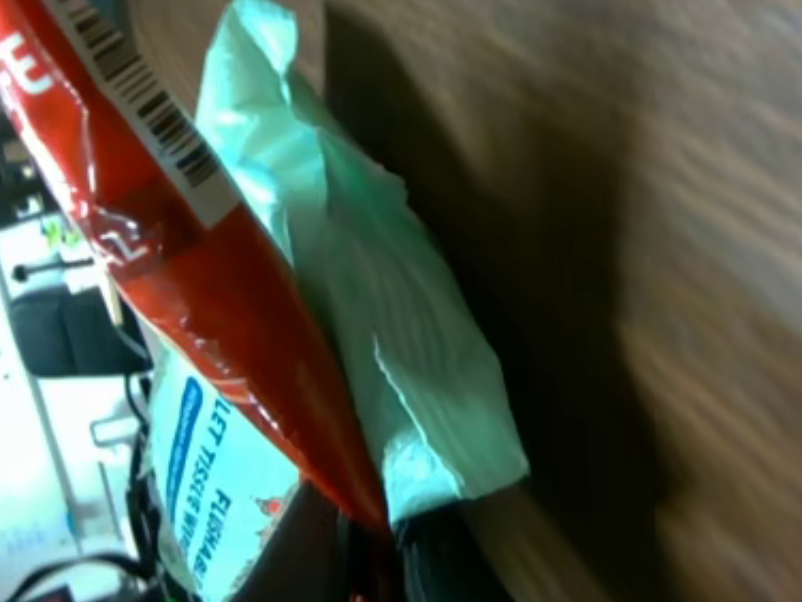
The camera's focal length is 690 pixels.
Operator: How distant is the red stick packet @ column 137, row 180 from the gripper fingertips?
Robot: About 53 millimeters.
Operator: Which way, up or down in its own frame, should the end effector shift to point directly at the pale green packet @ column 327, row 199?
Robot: Up.
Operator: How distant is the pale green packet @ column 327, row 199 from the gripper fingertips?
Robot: About 39 millimeters.
